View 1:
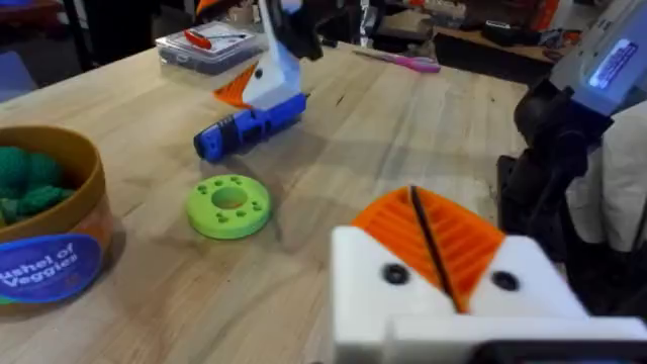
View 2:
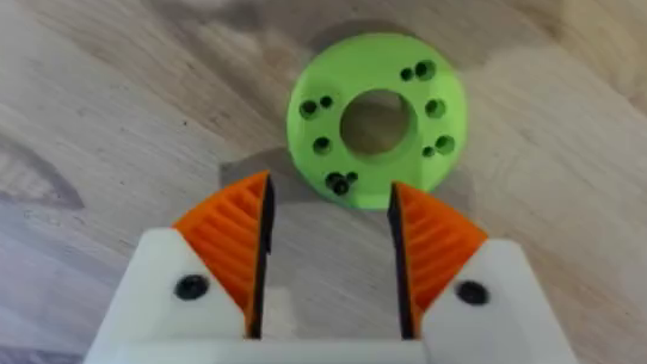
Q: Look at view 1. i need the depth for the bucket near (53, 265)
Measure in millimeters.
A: approximately 266 mm
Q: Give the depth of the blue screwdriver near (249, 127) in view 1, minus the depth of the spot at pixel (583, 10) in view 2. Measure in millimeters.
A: 278 mm
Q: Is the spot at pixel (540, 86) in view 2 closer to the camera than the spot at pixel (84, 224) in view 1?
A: yes
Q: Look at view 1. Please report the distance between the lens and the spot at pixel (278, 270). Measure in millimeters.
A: approximately 350 mm
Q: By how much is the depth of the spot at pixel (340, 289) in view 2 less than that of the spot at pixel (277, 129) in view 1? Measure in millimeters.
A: 298 mm
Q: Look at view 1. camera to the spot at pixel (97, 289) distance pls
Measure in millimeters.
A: approximately 312 mm
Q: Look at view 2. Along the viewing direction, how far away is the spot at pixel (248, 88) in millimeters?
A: approximately 225 mm
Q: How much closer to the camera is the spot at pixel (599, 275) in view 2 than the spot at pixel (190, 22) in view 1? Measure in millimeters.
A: 2015 mm
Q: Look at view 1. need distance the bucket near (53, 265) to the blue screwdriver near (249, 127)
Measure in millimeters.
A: approximately 287 mm
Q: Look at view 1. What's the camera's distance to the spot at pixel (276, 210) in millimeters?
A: approximately 416 mm
